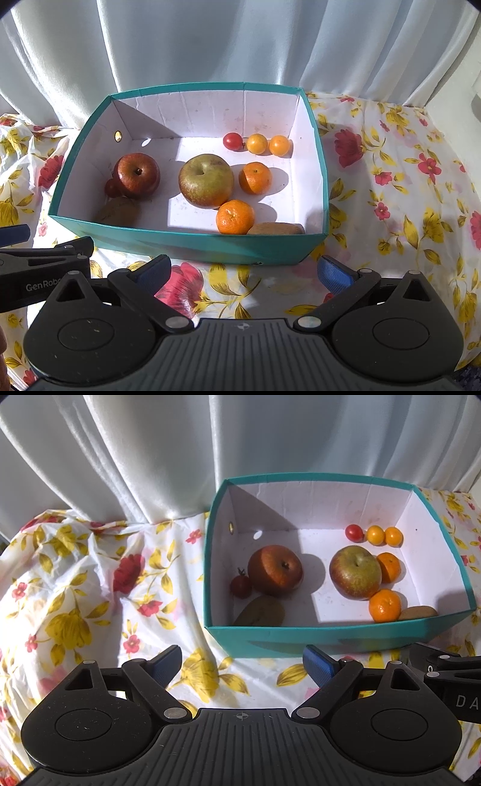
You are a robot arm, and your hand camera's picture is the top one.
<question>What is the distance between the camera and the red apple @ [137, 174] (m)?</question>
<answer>0.268</answer>
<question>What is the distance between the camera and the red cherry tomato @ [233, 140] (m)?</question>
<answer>0.329</answer>
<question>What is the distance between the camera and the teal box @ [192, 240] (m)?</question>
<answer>0.185</answer>
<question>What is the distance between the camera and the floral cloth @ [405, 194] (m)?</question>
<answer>0.311</answer>
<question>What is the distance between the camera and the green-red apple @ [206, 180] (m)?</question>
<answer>0.253</answer>
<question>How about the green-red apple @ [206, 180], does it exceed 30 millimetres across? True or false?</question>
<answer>True</answer>
